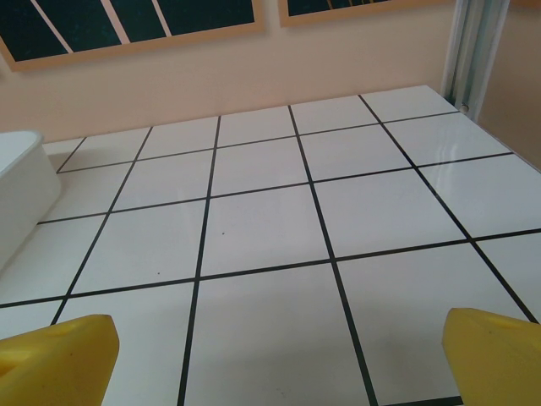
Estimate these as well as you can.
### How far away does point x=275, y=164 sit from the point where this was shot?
about 0.353m

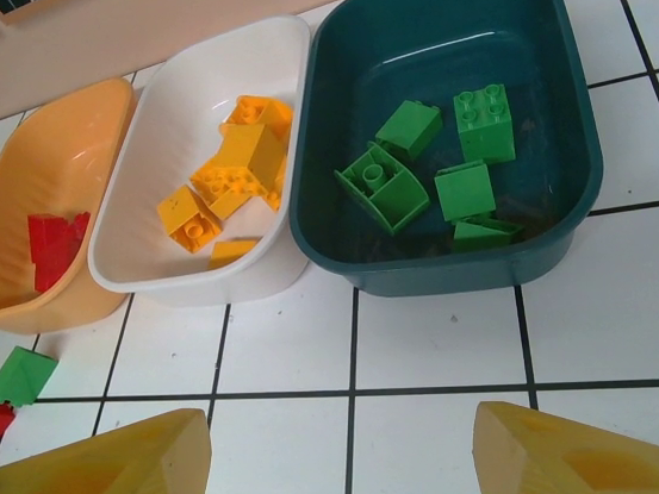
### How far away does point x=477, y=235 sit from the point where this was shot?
about 0.264m

